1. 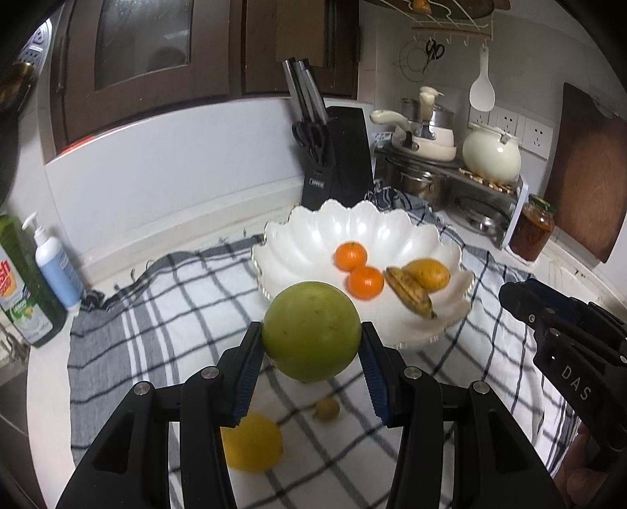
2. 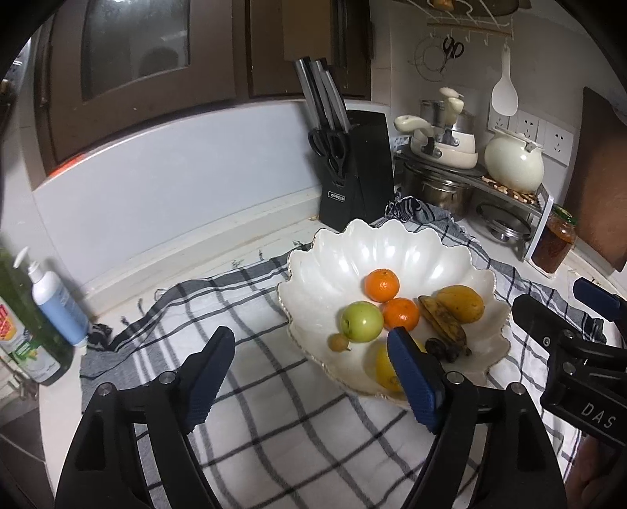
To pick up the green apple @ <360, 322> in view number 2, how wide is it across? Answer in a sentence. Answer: The real-world width of the green apple @ <360, 322> in view number 2 is close to 4.8 centimetres.
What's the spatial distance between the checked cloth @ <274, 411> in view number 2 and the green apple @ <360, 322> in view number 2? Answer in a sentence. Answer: The checked cloth @ <274, 411> in view number 2 and the green apple @ <360, 322> in view number 2 are 13.2 centimetres apart.
